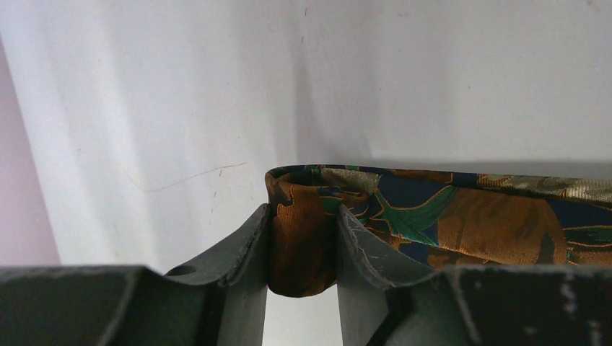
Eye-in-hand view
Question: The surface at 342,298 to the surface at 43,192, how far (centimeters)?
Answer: 49.8 cm

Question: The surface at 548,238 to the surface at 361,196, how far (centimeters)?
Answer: 8.0 cm

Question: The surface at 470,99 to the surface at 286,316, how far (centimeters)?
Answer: 18.9 cm

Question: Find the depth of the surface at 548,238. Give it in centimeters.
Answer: 12.7 cm

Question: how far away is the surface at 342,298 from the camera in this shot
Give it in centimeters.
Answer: 12.7 cm

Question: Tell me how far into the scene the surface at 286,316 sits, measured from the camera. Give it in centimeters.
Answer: 23.0 cm

